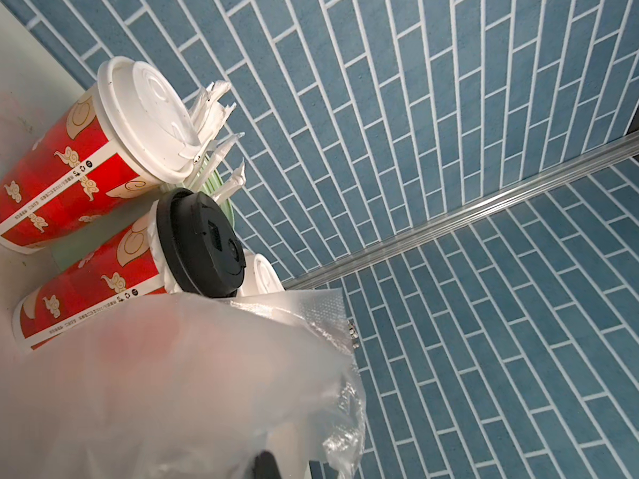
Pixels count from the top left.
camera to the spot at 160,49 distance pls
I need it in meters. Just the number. 0.492
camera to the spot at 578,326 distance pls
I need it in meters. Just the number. 0.780
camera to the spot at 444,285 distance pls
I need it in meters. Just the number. 0.897
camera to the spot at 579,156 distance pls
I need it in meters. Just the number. 0.931
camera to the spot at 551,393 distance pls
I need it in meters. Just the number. 0.736
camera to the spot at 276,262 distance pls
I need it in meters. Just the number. 0.938
